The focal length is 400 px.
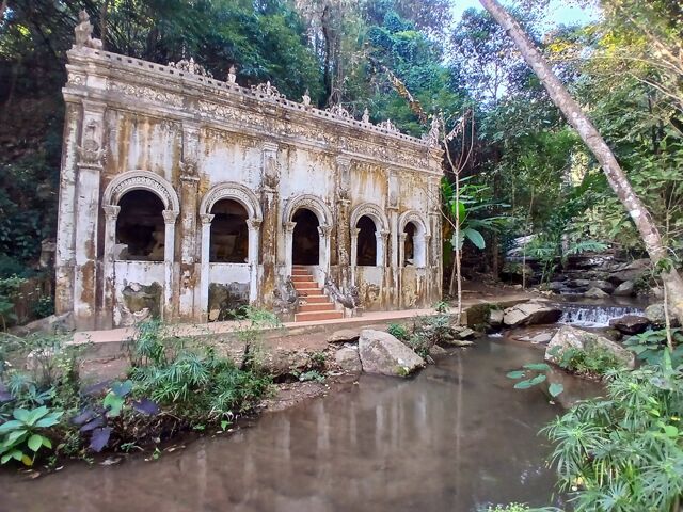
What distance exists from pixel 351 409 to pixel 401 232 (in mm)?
7685

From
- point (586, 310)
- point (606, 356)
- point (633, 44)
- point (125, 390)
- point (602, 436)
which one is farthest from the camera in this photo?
point (586, 310)

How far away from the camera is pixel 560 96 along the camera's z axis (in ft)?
16.9

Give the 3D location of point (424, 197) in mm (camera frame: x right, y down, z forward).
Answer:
(2858, -2010, 13742)

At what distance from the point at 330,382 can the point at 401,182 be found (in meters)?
7.79

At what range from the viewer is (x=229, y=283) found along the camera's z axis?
31.6 ft

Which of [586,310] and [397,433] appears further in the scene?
[586,310]

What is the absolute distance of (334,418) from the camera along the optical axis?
19.1 feet

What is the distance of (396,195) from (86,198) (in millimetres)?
8505

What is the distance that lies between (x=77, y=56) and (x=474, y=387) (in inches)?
392

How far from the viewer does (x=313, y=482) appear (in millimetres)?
4090

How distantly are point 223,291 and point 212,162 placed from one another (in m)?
3.08

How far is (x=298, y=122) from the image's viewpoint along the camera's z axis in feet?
35.6

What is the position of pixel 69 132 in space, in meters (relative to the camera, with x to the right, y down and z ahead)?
(-5.38, -2.44, 7.87)

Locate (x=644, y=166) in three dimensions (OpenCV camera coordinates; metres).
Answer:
(5.00, -1.47, 6.57)

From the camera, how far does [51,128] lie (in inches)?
440

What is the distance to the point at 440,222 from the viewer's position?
46.3 feet

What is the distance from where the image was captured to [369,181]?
1236 centimetres

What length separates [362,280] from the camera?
12094mm

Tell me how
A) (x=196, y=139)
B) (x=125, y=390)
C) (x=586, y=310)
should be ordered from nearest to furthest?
(x=125, y=390) < (x=196, y=139) < (x=586, y=310)

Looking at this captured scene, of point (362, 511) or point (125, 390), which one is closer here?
point (362, 511)

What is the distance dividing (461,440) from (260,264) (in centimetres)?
643

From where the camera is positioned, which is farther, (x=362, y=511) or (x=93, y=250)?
(x=93, y=250)
